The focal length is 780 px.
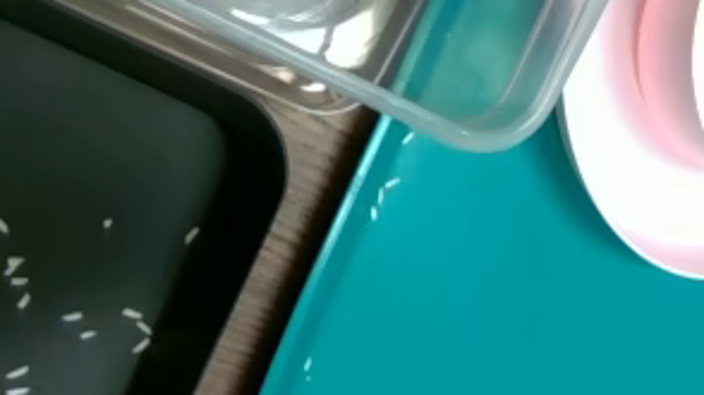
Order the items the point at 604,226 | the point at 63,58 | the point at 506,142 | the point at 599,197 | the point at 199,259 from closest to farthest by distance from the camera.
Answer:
the point at 506,142 < the point at 63,58 < the point at 199,259 < the point at 599,197 < the point at 604,226

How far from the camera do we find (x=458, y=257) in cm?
30.0

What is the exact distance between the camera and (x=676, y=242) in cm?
31.8

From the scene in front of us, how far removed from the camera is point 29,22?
239mm

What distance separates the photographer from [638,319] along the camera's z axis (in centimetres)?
33.4

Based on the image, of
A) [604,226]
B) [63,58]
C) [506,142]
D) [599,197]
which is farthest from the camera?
[604,226]

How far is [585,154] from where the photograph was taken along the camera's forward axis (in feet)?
0.941

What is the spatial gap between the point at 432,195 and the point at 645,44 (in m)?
0.100

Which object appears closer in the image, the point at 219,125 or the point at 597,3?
the point at 597,3

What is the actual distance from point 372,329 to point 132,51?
128mm

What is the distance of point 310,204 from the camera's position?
27.9 centimetres

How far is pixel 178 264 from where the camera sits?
10.48 inches

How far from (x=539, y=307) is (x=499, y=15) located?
143 mm

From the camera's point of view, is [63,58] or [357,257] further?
[357,257]

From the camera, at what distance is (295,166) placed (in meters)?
0.276

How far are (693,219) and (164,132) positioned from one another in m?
0.220

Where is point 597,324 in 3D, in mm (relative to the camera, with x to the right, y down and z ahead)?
(107, 55, 328)

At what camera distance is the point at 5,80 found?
0.241 m

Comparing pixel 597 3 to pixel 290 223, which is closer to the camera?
pixel 597 3

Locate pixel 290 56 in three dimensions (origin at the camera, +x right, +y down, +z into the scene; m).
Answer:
(-0.017, -0.040, 0.231)

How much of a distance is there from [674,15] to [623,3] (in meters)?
0.025

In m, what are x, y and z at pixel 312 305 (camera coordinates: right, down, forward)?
(-0.013, 0.039, 0.281)

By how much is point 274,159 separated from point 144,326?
0.232ft
